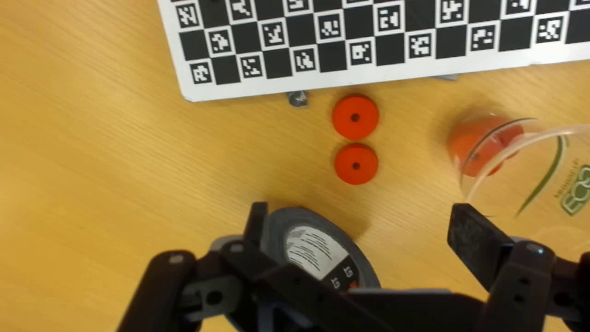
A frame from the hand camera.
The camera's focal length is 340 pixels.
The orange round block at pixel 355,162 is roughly 3.7 cm across.
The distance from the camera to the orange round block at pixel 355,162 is 28.6 cm.
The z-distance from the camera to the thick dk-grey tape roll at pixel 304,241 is 31.1 cm.
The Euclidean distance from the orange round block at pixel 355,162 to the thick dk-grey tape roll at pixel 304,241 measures 8.8 cm.
